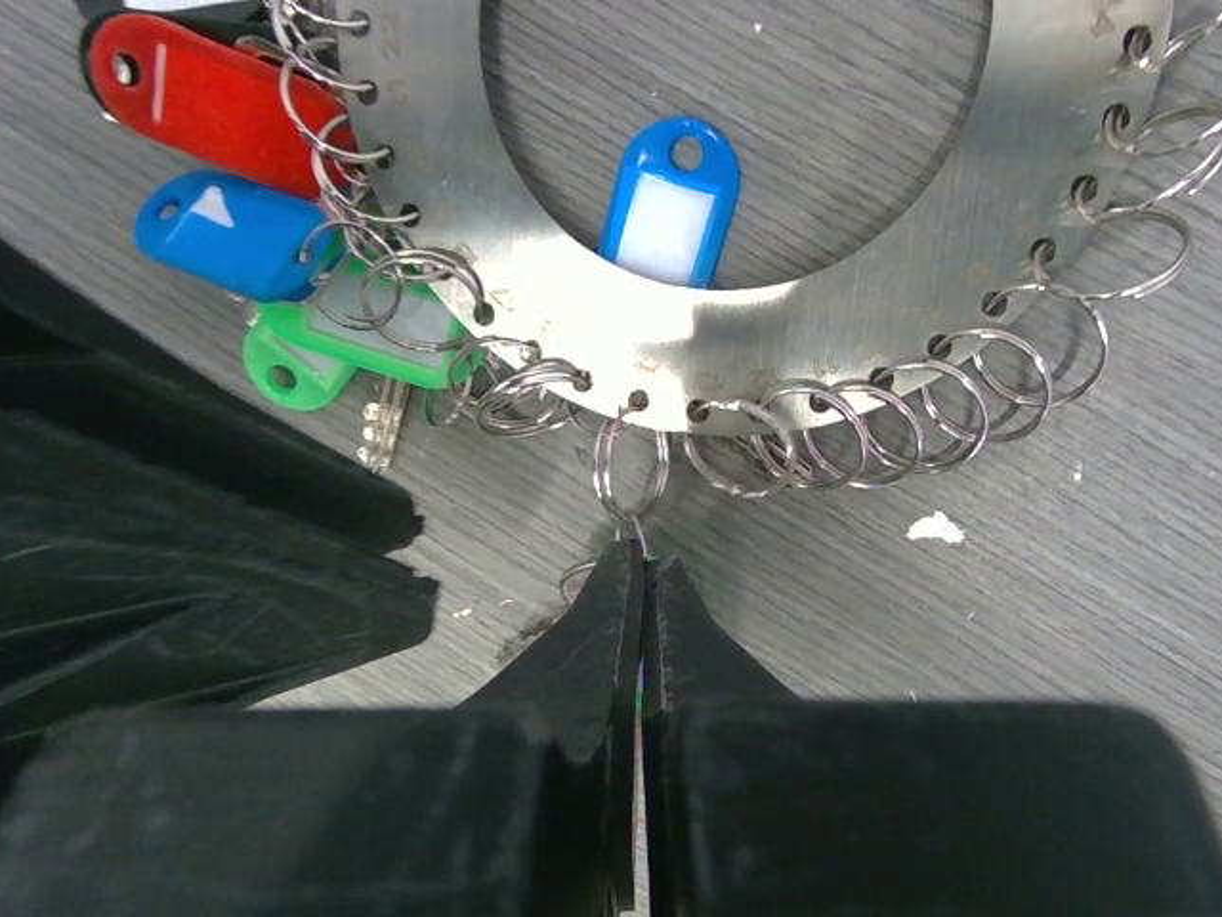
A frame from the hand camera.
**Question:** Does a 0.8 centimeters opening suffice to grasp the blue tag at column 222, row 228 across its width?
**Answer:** No.

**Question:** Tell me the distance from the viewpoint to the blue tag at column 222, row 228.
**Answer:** 16 centimeters.

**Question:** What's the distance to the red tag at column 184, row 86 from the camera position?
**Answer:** 15 centimeters.

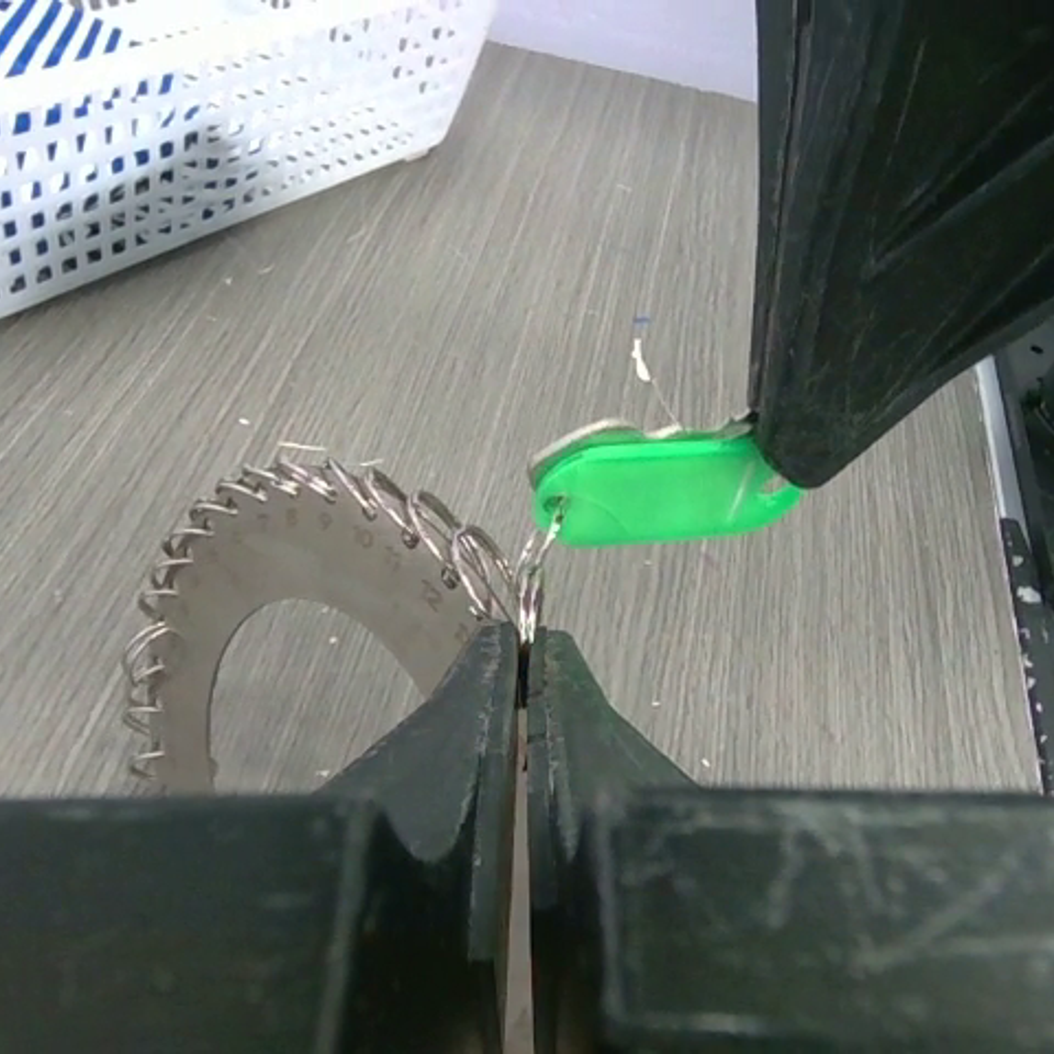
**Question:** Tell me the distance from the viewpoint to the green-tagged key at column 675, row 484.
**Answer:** 16 centimeters.

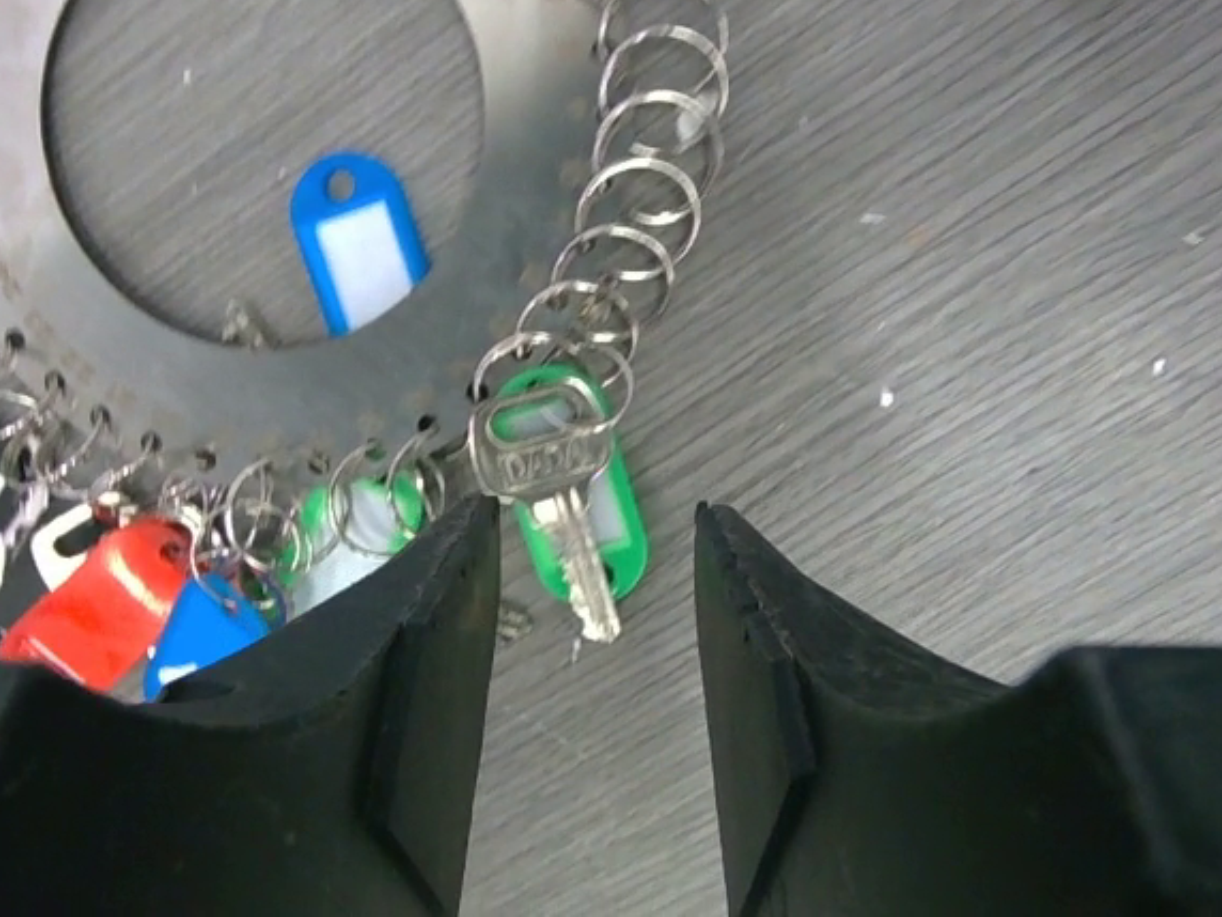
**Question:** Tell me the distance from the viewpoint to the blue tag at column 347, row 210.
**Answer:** 17 centimeters.

